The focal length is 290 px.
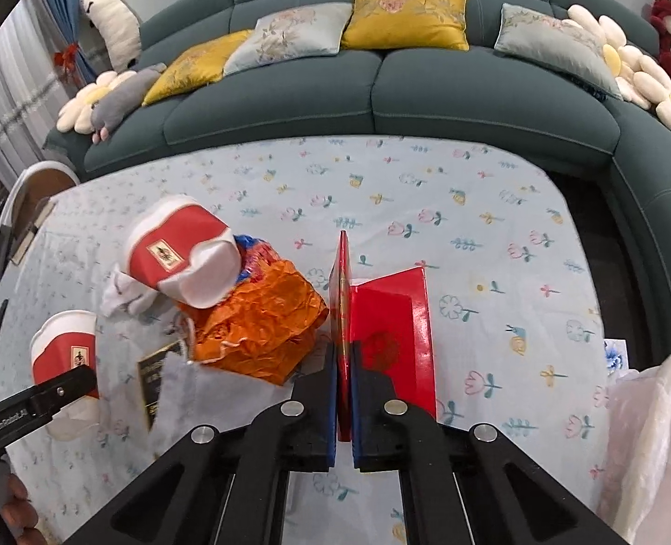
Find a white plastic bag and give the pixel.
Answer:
(654, 433)

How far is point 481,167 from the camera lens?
0.826 feet

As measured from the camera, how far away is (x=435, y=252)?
204mm

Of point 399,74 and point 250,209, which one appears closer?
point 250,209

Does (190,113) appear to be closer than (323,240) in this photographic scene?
No

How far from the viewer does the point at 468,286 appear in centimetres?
18.3

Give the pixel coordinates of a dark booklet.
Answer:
(150, 374)

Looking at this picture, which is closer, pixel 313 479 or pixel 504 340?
pixel 313 479

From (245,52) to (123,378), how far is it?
995mm

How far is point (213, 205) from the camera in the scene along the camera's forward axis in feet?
0.942

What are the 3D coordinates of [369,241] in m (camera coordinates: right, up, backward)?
(0.026, 0.024, -0.220)

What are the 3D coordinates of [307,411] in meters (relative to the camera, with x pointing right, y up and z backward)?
(-0.008, -0.040, -0.076)

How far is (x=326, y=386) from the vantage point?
90mm

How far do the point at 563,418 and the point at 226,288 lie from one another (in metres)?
0.228

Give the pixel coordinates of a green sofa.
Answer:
(389, 94)

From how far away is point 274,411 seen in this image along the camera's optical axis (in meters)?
0.075

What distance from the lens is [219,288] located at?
16.8cm

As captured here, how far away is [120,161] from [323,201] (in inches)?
43.48

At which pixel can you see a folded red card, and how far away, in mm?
(392,336), 145 mm

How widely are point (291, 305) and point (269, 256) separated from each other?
0.032 meters

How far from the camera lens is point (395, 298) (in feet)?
0.505
